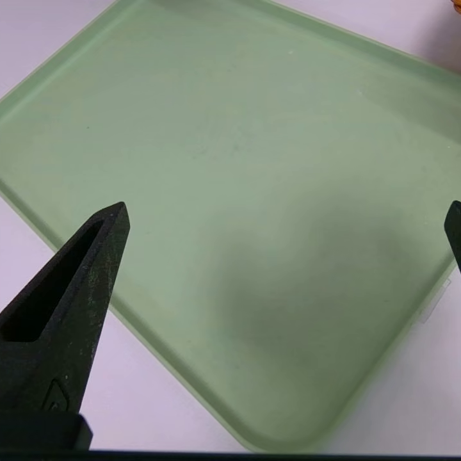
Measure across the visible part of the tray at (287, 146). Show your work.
True span: about 27.3 cm
Edges: (116, 314), (384, 46)
Apparent span = sqrt((384 - 116)^2 + (314 - 46)^2) = 379 px
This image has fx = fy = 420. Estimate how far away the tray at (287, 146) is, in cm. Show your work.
Depth = focal length * true span / apparent span = 420 * 27.3 / 379 = 30.3 cm
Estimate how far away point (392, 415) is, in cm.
21.1
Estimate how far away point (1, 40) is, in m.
0.438
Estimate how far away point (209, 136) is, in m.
0.316
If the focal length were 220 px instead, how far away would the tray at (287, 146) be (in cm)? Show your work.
Depth = focal length * true span / apparent span = 220 * 27.3 / 379 = 15.8 cm
